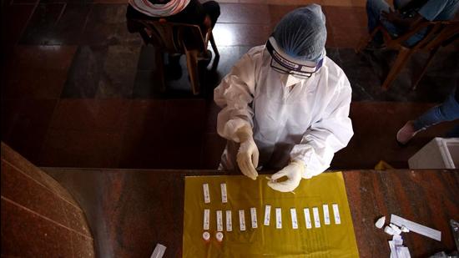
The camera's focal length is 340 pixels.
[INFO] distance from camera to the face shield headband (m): 1.078
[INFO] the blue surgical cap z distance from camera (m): 1.034
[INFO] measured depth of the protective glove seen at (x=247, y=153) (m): 1.180
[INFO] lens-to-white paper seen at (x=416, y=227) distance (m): 1.176
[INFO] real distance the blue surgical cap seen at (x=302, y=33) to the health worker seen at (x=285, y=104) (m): 0.284
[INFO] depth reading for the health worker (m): 1.231
